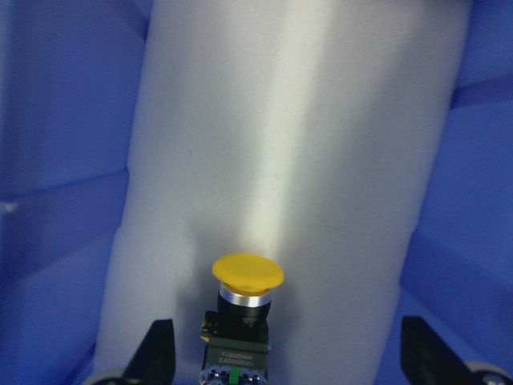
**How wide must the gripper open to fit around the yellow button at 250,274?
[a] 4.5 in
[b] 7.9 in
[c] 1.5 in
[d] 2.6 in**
[c]

